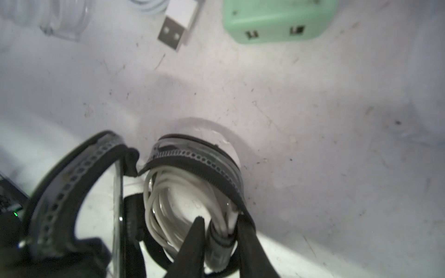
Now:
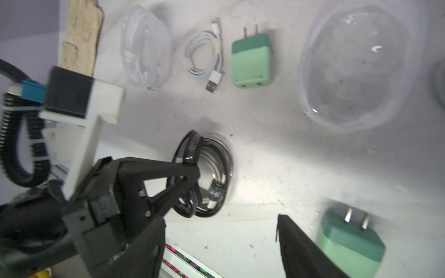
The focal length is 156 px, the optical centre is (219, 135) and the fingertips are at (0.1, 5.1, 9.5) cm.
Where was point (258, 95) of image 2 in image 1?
[285, 64]
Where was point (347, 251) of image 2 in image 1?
out of view
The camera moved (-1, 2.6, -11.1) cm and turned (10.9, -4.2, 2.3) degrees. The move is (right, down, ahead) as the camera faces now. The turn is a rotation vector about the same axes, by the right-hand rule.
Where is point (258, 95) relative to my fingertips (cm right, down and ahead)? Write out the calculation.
Match in image 1: (285, 64)
Lens distortion: small
With the camera's turn undone = (285, 64) rotated by (-10.9, 4.2, -2.3) degrees = (292, 93)
Shift in x = 292 − 258 = 34 px
Pixels from centre = 292 − 219 = 73 px
Depth = (focal length × move right − pixels from centre × move ahead) ÷ shift = (156 × (-1) − 73 × (-11.1)) ÷ 34 = (-156 − (-810.3)) ÷ 34 = 654.3 ÷ 34 = 19.2 cm
Right of the camera ≈ 4.7 cm
Down from the camera ≈ -4.6 cm
Offset = (right, down, depth) − fingertips = (4.7, -4.6, 19.2) − (0.1, 5.1, 9.5) = (4.6, -9.7, 9.7) cm
Between the fingers? no
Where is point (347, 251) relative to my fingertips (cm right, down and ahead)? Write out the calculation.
Match in image 1: out of view, so can't triangulate
Estimated depth ≈ 13.8 cm
Right of the camera ≈ 11.3 cm
Down from the camera ≈ 9.5 cm
Offset = (right, down, depth) − fingertips = (11.3, 9.5, 13.8) − (0.1, 5.1, 9.5) = (11.2, 4.4, 4.3) cm
Between the fingers? no
